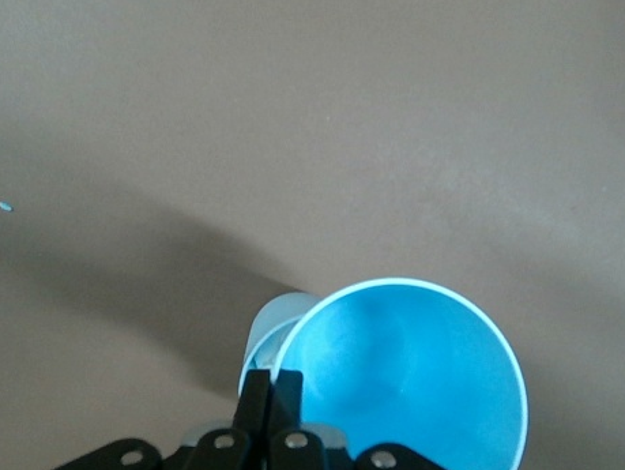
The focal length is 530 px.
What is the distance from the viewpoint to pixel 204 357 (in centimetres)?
32.1

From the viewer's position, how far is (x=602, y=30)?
0.337m

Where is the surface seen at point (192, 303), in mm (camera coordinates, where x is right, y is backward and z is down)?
(-72, -316, 40)

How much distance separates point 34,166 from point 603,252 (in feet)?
1.191

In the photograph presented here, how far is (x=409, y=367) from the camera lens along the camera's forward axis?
0.221 metres

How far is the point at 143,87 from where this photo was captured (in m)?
0.295

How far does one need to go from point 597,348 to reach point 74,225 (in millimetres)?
350

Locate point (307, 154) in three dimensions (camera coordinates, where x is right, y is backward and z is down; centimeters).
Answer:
(-0.3, -31.6, -4.8)

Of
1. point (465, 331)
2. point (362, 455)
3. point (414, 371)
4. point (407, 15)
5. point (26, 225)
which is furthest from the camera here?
point (407, 15)

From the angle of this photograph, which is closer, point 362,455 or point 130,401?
point 362,455

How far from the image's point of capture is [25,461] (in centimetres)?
31.1

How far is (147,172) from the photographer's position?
30.1cm

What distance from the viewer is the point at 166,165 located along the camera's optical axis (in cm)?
30.3

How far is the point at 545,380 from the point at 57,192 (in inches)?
13.17

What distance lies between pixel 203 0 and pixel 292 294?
17.9 cm

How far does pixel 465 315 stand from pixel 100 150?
223mm

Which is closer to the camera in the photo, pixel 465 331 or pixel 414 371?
pixel 465 331

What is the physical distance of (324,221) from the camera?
1.060ft

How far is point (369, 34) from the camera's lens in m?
0.312

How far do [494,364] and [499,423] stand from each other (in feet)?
0.059

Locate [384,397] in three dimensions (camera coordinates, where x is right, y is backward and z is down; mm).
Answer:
(31, -226, 69)

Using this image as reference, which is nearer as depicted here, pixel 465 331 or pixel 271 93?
pixel 465 331

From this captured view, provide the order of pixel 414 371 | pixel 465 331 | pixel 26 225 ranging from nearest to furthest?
1. pixel 465 331
2. pixel 414 371
3. pixel 26 225
